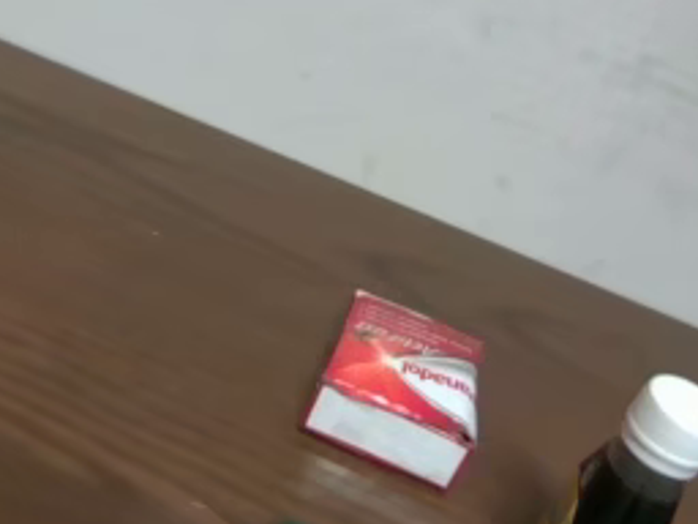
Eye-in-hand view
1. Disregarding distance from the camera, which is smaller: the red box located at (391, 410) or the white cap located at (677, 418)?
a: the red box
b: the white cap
b
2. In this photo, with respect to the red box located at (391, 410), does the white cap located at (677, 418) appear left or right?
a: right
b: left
a
